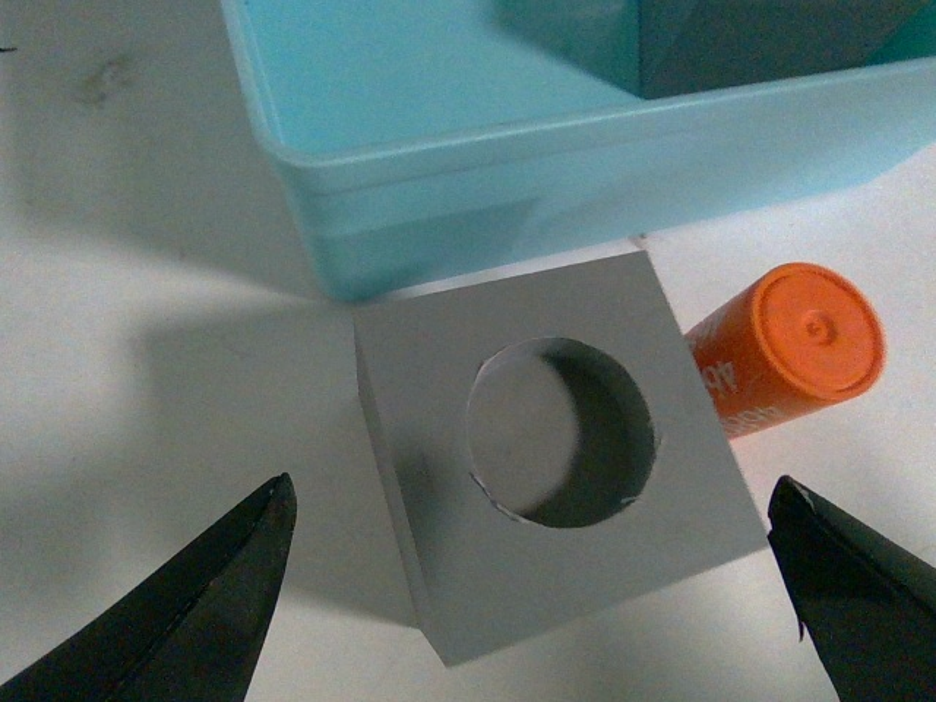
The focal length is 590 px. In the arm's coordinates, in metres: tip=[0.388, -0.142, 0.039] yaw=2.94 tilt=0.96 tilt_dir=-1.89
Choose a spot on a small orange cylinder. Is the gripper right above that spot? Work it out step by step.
Small orange cylinder: pixel (791, 347)
Where the gripper would land: (474, 518)
Error right in the image ≈ 0.097 m
Error up in the image ≈ 0.055 m
Image right, in the arm's axes = (cos(yaw), sin(yaw)) = (cos(2.94), sin(2.94)) = (-0.980, 0.200)
Image up, in the arm's axes = (-sin(yaw), cos(yaw)) = (-0.200, -0.980)
Move = error right × image right + error up × image up = 0.097 × (-0.980, 0.200) + 0.055 × (-0.200, -0.980) = (-0.106, -0.034) m
Target = tip + move = (0.388, -0.142) + (-0.106, -0.034) = (0.282, -0.176) m
Length of the move = √((-0.106)² + (-0.034)²) = 0.111 m
Lined up (within 0.02 m)? 0.111 ≥ 0.02, so no
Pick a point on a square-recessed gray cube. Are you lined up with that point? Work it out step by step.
Square-recessed gray cube: pixel (648, 508)
Where the gripper would land: (474, 518)
Error right in the image ≈ 0.044 m
Error up in the image ≈ 0.004 m
Image right, in the arm's axes = (cos(yaw), sin(yaw)) = (cos(2.94), sin(2.94)) = (-0.980, 0.200)
Image up, in the arm's axes = (-sin(yaw), cos(yaw)) = (-0.200, -0.980)
Move = error right × image right + error up × image up = 0.044 × (-0.980, 0.200) + 0.004 × (-0.200, -0.980) = (-0.044, 0.005) m
Target = tip + move = (0.388, -0.142) + (-0.044, 0.005) = (0.344, -0.137) m
Length of the move = √((-0.044)² + 0.005²) = 0.044 m
Lined up (within 0.02 m)? 0.044 ≥ 0.02, so no
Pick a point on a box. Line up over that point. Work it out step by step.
Box: pixel (436, 145)
Where the gripper would land: (474, 518)
Error right in the image ≈ -0.016 m
Error up in the image ≈ 0.088 m
Image right, in the arm's axes = (cos(yaw), sin(yaw)) = (cos(2.94), sin(2.94)) = (-0.980, 0.200)
Image up, in the arm's axes = (-sin(yaw), cos(yaw)) = (-0.200, -0.980)
Move = error right × image right + error up × image up = -0.016 × (-0.980, 0.200) + 0.088 × (-0.200, -0.980) = (-0.002, -0.089) m
Target = tip + move = (0.388, -0.142) + (-0.002, -0.089) = (0.386, -0.231) m
Length of the move = √((-0.002)² + (-0.089)²) = 0.089 m
Lined up before moving (within 0.02 m)? 0.089 ≥ 0.02, so no
